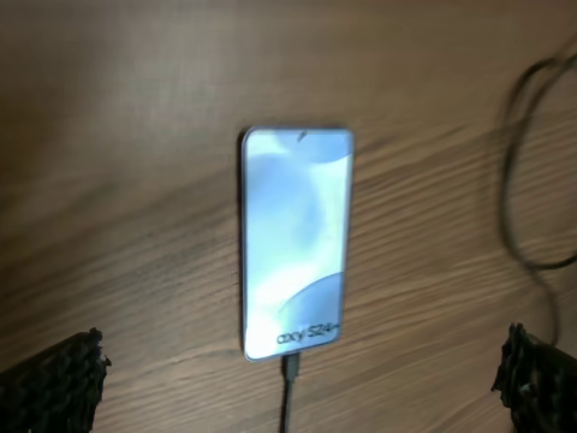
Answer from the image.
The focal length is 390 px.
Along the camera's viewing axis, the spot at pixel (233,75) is 224 mm out.
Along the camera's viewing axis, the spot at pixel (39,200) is 201 mm out.
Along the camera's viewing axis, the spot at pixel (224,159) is 234 mm out.
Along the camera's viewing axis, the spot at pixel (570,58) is 330 mm out.
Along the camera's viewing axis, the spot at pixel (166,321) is 246 mm out.
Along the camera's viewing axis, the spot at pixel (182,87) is 215 mm out.
